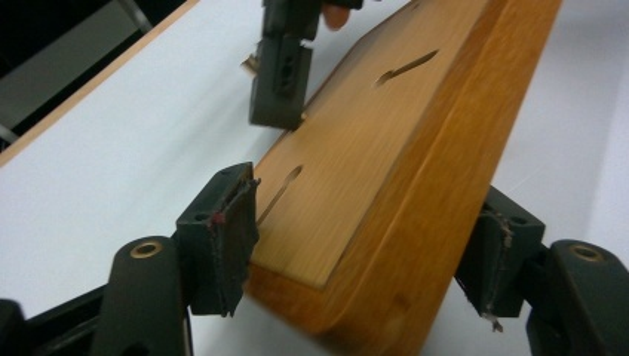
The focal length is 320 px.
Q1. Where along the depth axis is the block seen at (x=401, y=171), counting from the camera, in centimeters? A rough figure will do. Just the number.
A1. 7

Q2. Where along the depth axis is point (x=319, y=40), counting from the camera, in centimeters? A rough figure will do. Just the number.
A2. 26

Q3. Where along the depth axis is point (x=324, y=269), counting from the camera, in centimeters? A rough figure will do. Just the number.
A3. 7

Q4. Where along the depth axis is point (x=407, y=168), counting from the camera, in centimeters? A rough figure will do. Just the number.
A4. 7

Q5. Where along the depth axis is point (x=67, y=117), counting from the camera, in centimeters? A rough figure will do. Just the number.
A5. 31

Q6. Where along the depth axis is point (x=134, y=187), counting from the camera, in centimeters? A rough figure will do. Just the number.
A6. 21

